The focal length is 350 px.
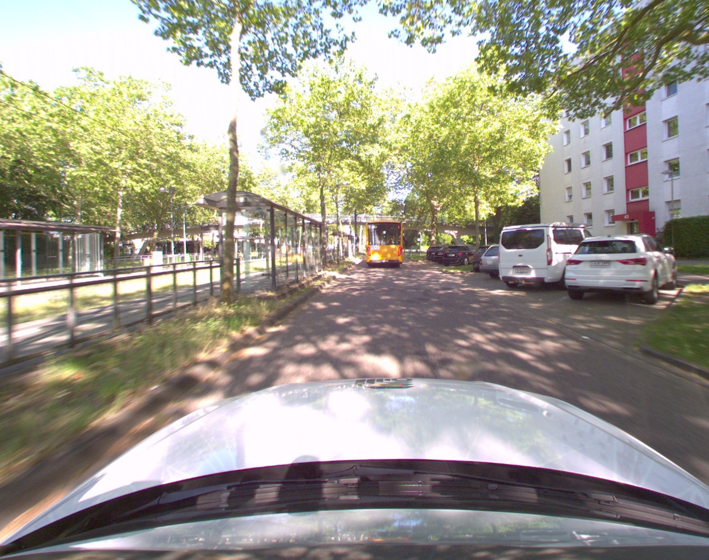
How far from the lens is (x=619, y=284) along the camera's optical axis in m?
7.48

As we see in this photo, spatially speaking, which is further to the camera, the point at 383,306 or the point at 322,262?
the point at 322,262

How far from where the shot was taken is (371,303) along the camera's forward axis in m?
9.55

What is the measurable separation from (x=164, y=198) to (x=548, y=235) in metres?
42.7

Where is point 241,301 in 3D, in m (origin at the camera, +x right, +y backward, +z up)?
(-2.53, -8.28, -0.45)

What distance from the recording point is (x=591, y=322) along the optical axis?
6382 mm

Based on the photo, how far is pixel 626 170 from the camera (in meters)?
25.4

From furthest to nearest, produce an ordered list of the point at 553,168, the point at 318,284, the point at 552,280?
1. the point at 553,168
2. the point at 318,284
3. the point at 552,280

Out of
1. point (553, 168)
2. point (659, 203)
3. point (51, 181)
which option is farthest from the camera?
point (553, 168)

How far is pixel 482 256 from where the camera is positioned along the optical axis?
1449 cm

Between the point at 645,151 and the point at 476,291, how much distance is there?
25332mm

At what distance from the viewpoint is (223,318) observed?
6220mm

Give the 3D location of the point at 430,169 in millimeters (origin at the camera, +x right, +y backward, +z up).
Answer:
(4440, -19874, 6417)

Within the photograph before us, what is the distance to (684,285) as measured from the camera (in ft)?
30.1

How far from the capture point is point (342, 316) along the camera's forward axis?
7.84 m

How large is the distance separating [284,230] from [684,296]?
10341 mm

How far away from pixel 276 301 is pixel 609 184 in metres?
31.2

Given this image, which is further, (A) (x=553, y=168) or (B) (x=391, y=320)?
(A) (x=553, y=168)

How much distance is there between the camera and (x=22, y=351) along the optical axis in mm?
4749

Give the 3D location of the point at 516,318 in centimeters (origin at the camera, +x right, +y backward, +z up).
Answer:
(332, -711, -78)

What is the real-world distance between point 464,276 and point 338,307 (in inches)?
357

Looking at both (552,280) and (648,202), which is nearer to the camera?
(552,280)

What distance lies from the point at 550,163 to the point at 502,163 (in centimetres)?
1956
